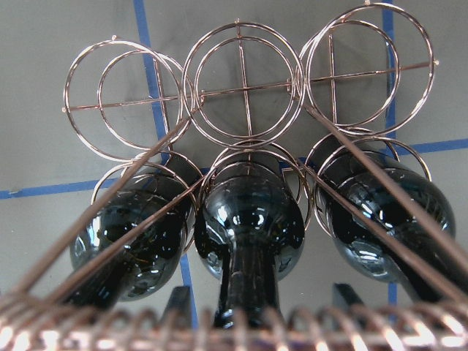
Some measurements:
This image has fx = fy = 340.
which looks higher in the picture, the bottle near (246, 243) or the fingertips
The bottle near (246, 243)

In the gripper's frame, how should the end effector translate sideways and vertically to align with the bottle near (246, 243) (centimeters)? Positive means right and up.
[-0.7, 2.3]

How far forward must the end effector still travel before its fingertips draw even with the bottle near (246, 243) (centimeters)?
1.5

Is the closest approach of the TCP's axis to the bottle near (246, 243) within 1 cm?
No

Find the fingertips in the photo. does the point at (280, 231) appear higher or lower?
Higher

